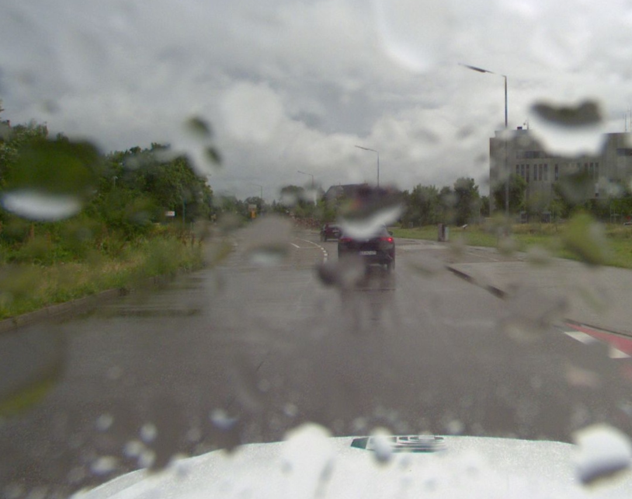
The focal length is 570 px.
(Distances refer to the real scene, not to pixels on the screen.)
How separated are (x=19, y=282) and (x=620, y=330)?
11.3 metres

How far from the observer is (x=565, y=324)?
785 cm

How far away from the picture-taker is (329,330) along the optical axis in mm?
7966

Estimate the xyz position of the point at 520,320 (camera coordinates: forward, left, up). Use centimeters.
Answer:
(829, -315, -106)

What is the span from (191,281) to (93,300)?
821cm

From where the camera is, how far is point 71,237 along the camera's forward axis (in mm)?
19742

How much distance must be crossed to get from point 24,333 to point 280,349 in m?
5.19

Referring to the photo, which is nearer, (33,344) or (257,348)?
(257,348)

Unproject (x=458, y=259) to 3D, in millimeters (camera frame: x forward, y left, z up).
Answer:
(19801, -5247, -336)

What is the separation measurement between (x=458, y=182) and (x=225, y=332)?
65.8 meters

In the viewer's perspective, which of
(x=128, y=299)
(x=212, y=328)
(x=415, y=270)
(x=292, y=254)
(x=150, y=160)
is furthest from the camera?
(x=150, y=160)

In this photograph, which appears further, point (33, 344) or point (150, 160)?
point (150, 160)

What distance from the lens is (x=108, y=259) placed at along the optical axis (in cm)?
1777

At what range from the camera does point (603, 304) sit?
9.09m

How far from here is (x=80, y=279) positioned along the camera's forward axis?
1269 cm

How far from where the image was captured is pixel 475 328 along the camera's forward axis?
7605 mm

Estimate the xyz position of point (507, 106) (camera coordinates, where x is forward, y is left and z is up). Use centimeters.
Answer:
(2607, -938, 684)

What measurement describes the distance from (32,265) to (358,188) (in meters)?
42.5

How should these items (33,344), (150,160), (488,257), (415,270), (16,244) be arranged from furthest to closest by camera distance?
(150,160), (488,257), (16,244), (415,270), (33,344)

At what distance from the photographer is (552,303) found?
31.2 ft

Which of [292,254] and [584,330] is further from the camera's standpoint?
[292,254]

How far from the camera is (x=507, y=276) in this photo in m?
13.8

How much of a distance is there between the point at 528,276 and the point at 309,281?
6.31m
